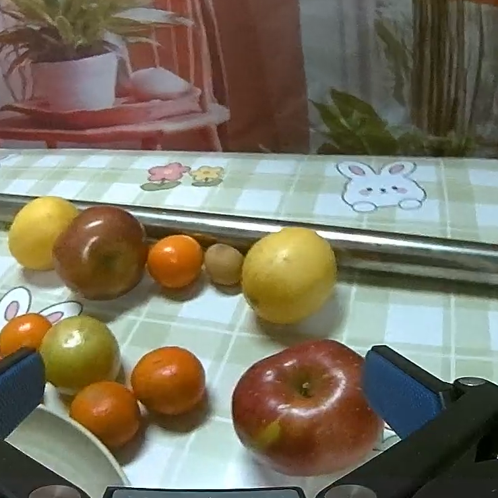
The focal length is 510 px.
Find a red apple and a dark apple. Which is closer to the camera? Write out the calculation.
Red apple: pixel (300, 410), depth ≈ 19.4 cm
Dark apple: pixel (101, 252), depth ≈ 32.2 cm
Compare the depths: 19.4 < 32.2
Closer to the camera: red apple
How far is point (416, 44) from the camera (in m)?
0.553
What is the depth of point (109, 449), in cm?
24.1
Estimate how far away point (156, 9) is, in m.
0.616
